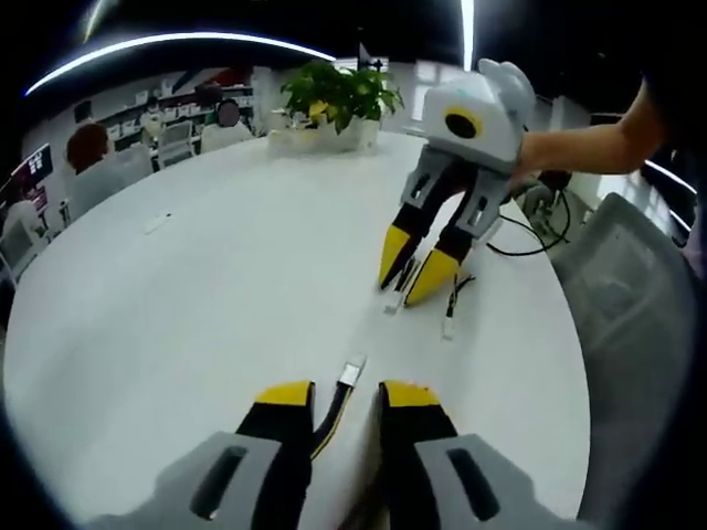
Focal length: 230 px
(1) The potted plant at pixel (335,101) — depth, in cm? Just the number.
Solution: 52.8
(2) Compare the depth of pixel (521,197) and pixel (377,97); which is closer to the camera?
Solution: pixel (377,97)
(3) How far back from the lens is pixel (338,315), in cm? Just the number.
Solution: 17.3
(4) What's the spatial distance between pixel (521,197) and the potted plant at pixel (335,101), in cm? Just the number.
Solution: 289.1
(5) Which is at a greater distance from the camera, pixel (284,135) or pixel (451,363)?
Solution: pixel (284,135)
(6) What depth does the camera see pixel (514,131) at, in cm? Just the number.
Solution: 10.8
